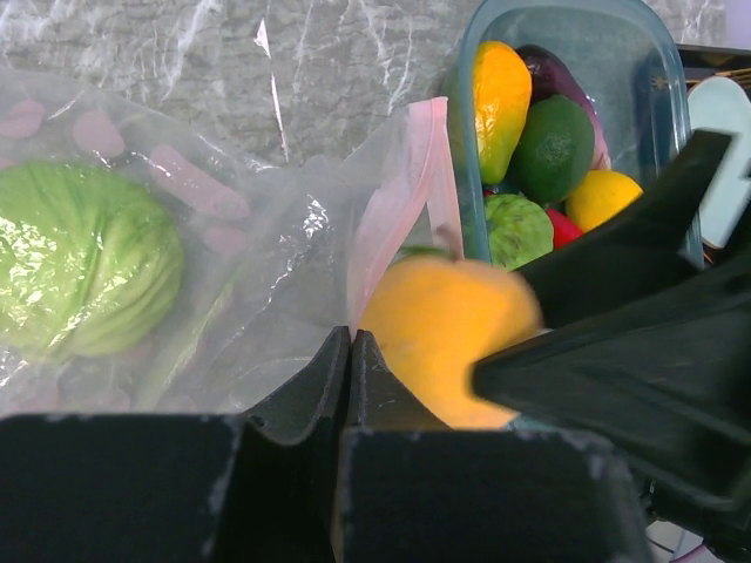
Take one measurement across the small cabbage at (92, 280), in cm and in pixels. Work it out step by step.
Actual span ≈ 10.5 cm
Endpoints: (92, 168), (92, 355)
Span in pixels = 355 − 168 = 187 px
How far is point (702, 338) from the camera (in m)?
0.130
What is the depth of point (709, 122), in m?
0.536
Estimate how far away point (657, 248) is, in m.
0.191
